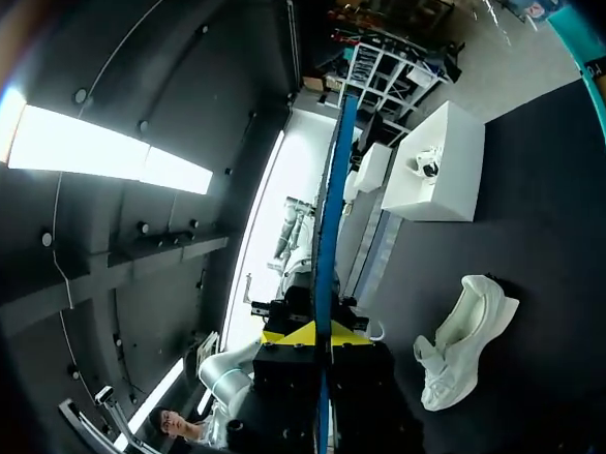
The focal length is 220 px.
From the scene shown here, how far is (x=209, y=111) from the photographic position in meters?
3.05

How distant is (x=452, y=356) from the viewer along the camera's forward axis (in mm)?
235

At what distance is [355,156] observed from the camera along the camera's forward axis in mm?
3663

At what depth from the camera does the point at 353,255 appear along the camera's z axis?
1.62 meters

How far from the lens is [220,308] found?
5.07 metres

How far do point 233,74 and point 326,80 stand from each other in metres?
1.94

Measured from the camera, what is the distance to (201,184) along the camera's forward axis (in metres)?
2.28

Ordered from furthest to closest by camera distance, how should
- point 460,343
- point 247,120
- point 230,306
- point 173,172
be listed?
point 230,306, point 247,120, point 173,172, point 460,343

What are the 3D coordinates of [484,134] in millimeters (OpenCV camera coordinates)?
(491, -272, 405)

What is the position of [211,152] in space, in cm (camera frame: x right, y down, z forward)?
(-175.2, -142.0, 370.4)

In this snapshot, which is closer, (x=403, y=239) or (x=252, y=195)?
(x=403, y=239)

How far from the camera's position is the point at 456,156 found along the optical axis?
1.339 ft

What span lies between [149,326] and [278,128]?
4.94 metres

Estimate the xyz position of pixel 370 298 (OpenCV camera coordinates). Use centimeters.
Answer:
(31.9, 33.8, 95.6)

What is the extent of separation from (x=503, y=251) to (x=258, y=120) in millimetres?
5383

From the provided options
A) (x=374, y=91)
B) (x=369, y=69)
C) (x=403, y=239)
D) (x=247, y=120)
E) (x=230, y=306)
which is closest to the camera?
(x=403, y=239)

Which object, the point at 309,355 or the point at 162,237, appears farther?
the point at 162,237

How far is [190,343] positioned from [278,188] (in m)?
4.17

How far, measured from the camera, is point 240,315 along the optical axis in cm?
511.5

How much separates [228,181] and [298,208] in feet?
11.97

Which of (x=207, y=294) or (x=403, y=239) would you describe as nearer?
(x=403, y=239)

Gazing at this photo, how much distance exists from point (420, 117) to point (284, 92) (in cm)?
314.5

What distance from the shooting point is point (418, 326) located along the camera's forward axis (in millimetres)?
501
